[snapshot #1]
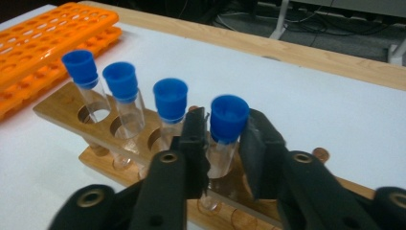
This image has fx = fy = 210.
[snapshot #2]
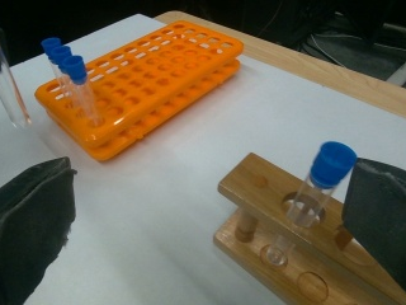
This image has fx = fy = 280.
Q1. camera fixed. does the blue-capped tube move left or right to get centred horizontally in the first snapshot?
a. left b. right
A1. b

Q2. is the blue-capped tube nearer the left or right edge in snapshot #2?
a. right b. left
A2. b

